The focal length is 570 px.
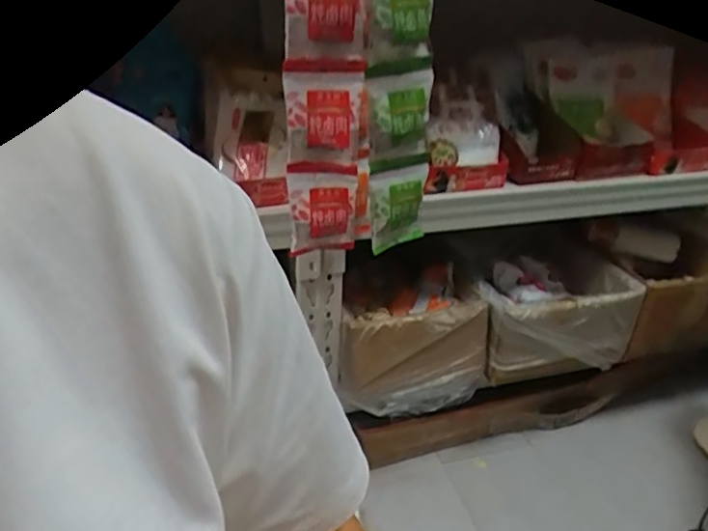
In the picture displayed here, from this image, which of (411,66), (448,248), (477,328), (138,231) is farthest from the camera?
(448,248)

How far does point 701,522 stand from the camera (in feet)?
3.414

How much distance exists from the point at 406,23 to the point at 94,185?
52.9 centimetres

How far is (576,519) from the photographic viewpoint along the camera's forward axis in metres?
1.080

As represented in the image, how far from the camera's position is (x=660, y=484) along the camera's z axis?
1110 millimetres

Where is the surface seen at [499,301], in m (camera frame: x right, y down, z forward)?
(0.256, 0.064, 1.007)

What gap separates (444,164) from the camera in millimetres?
902

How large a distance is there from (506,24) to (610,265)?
0.553 meters

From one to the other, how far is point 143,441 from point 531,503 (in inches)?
42.31

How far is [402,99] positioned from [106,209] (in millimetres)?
561

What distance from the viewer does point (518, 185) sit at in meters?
0.984

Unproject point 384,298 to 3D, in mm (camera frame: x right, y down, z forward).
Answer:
(60, 66, 1129)

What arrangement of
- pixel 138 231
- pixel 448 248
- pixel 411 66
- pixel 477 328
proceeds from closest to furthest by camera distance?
1. pixel 138 231
2. pixel 411 66
3. pixel 477 328
4. pixel 448 248

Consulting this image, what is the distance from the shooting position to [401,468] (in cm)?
113.3

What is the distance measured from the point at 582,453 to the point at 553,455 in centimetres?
6.4

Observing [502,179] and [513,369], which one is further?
[513,369]

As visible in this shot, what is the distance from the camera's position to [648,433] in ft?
4.100

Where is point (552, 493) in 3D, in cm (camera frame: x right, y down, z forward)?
(38.7, 44.5, 111.4)

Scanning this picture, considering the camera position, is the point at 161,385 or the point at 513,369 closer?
the point at 161,385

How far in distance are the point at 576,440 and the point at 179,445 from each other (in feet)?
3.985

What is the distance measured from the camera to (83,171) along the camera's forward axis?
0.171 metres

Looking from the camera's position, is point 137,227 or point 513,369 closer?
point 137,227

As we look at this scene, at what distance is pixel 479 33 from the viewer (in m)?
0.922
